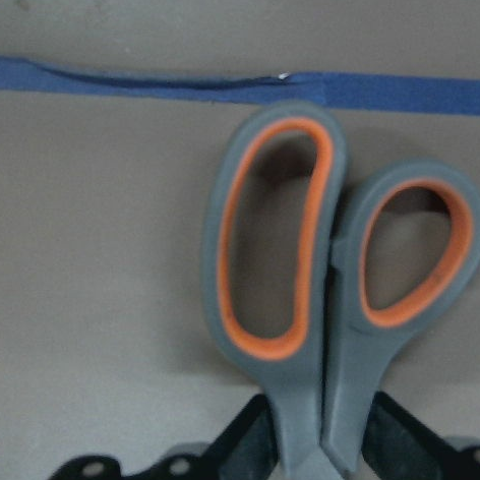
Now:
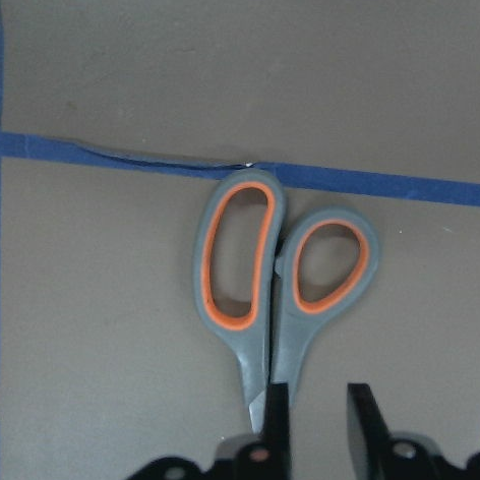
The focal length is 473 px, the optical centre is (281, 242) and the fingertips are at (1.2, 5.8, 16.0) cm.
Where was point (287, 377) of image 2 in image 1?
[349, 429]
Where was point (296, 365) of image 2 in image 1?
[364, 409]
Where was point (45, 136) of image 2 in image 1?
out of view
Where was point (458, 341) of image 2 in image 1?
out of view
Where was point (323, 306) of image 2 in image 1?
[406, 314]
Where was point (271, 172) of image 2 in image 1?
[318, 90]
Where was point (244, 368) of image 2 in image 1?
[285, 418]
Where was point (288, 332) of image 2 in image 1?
[351, 357]
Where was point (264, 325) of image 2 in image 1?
[316, 350]
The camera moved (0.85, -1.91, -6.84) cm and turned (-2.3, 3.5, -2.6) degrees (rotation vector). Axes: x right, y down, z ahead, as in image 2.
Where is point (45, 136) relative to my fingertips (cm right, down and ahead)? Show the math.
In image 1: out of view, so can't triangulate
Depth by eye: about 19.4 cm
Right of the camera = (x - centre x) * depth / focal length = (45 - 281) * 19.4 / 473 = -9.7 cm
Down from the camera = (y - centre y) * depth / focal length = (136 - 242) * 19.4 / 473 = -4.3 cm
Offset = (right, down, depth) - fingertips = (-9.7, -4.3, 19.4) - (1.2, 5.8, 16.0) = (-10.9, -10.1, 3.4) cm
Between the fingers? no
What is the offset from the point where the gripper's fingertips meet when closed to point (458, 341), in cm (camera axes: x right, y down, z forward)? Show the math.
In image 1: out of view, so can't triangulate
Depth by eye: about 22.0 cm
Right of the camera = (x - centre x) * depth / focal length = (458 - 281) * 22.0 / 473 = 8.2 cm
Down from the camera = (y - centre y) * depth / focal length = (341 - 242) * 22.0 / 473 = 4.6 cm
Offset = (right, down, depth) - fingertips = (8.2, 4.6, 22.0) - (1.2, 5.8, 16.0) = (7.0, -1.2, 6.0) cm
Between the fingers? no
